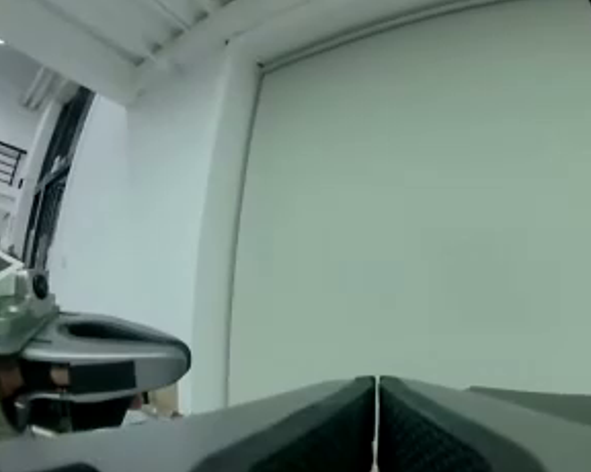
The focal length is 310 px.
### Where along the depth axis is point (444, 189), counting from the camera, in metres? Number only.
1.010

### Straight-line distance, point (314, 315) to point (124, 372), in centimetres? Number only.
107.8

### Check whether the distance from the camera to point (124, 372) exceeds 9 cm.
yep

